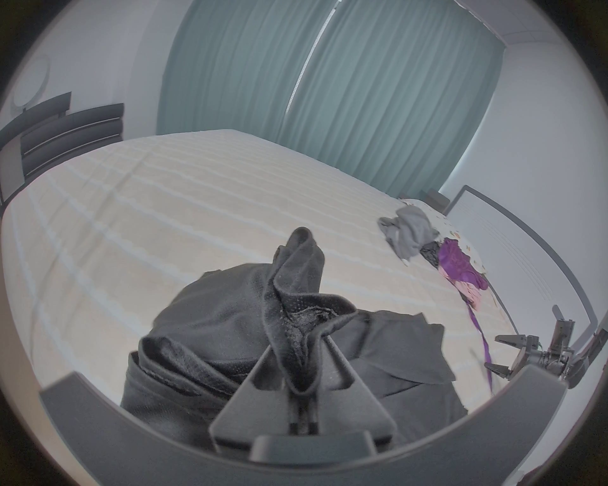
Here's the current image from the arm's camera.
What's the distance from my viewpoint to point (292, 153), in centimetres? approx. 98.2 centimetres
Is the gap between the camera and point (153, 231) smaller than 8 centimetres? nope
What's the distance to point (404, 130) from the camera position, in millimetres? approx. 1112 millimetres
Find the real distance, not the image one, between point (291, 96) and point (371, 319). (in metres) approx. 1.617 metres
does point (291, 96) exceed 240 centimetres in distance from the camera nope
